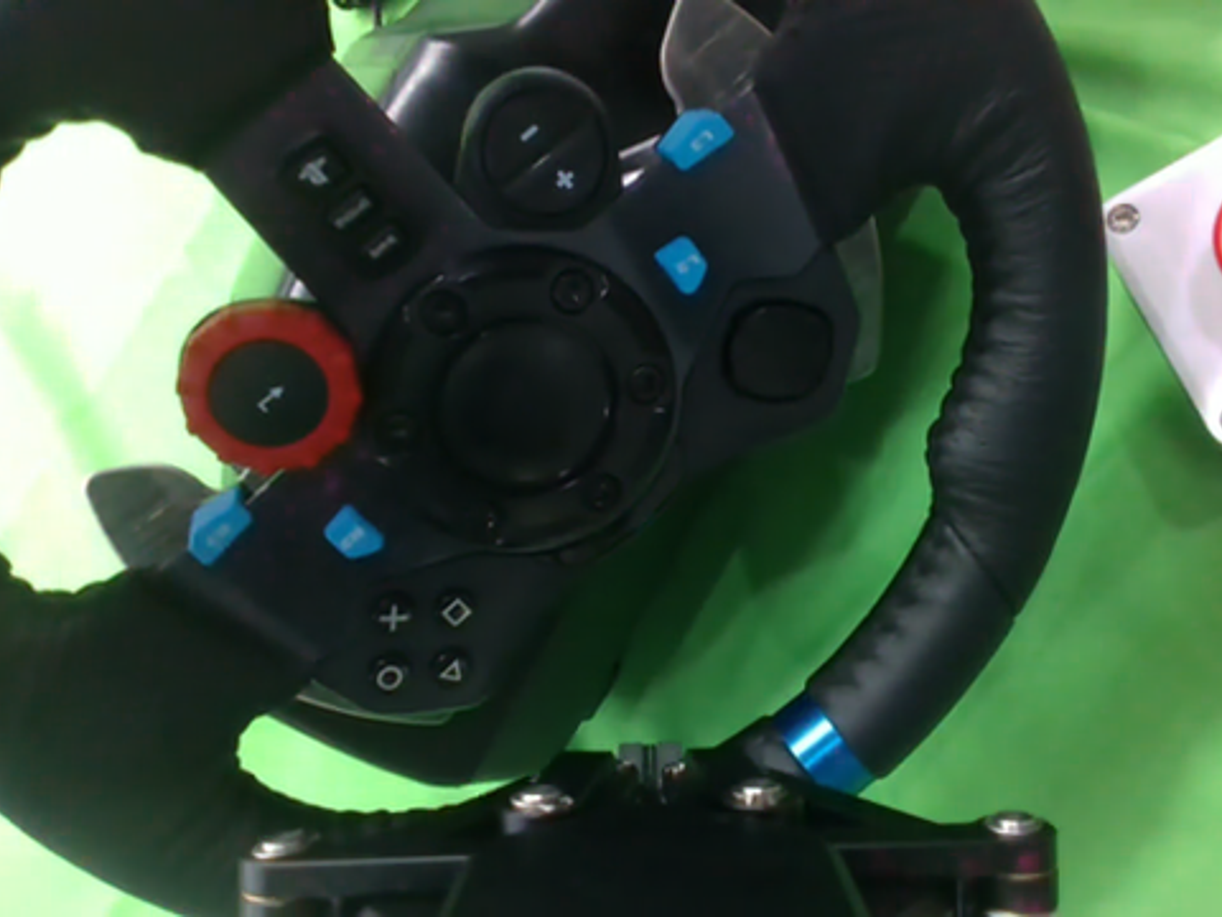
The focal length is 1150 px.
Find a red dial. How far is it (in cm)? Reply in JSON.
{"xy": [268, 385], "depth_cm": 23.3}
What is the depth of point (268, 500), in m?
0.248
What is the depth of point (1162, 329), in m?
0.290
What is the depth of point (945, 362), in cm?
37.6
